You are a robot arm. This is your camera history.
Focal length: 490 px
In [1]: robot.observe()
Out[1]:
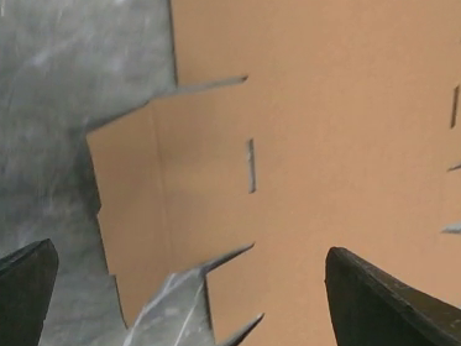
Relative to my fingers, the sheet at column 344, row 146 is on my right.
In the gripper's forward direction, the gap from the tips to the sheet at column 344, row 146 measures 131 mm.
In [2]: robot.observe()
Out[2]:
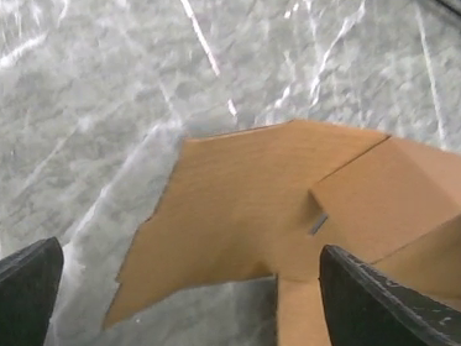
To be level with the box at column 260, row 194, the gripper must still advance 45 mm.
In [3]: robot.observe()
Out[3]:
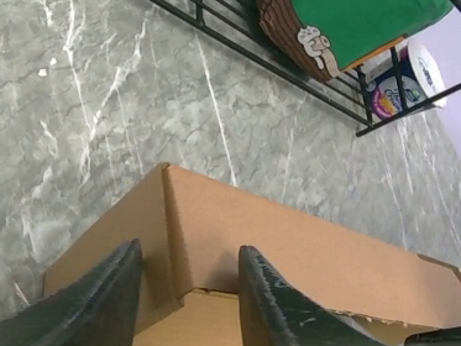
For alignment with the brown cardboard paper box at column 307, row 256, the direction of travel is right.
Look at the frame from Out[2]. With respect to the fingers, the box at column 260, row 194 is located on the right.
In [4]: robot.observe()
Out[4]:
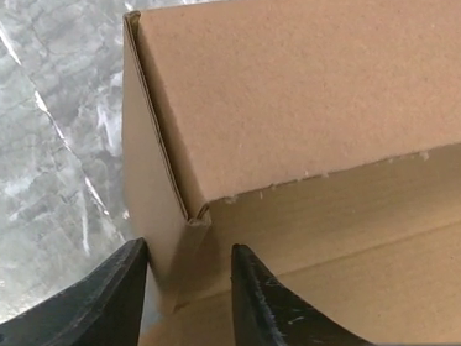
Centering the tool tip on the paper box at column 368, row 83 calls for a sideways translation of 41 mm to the right.
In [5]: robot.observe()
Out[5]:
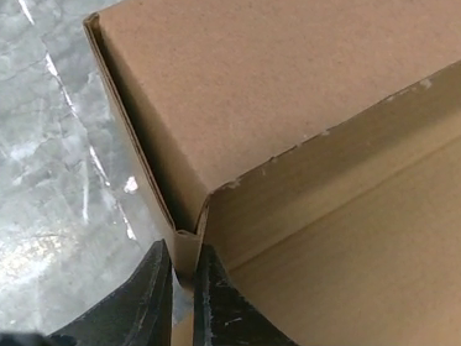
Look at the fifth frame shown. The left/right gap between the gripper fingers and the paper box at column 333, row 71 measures 38 mm to the right.
